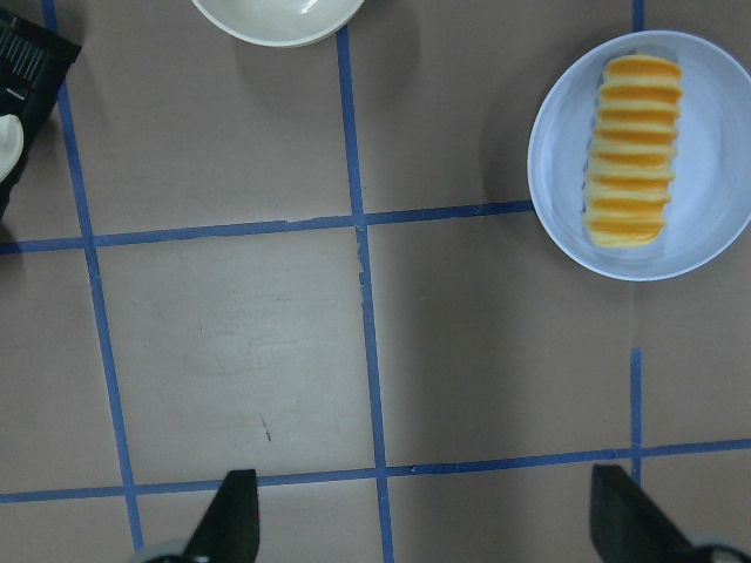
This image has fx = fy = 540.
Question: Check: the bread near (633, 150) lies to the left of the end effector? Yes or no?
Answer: No.

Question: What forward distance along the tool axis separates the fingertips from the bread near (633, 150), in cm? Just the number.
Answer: 27.5

